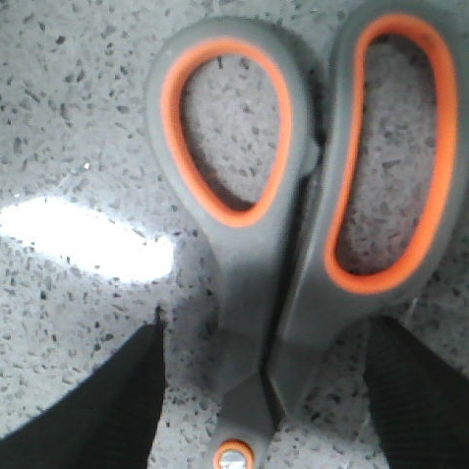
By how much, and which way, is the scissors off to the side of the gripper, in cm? right by 0.2
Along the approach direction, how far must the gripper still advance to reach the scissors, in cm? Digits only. 0.6
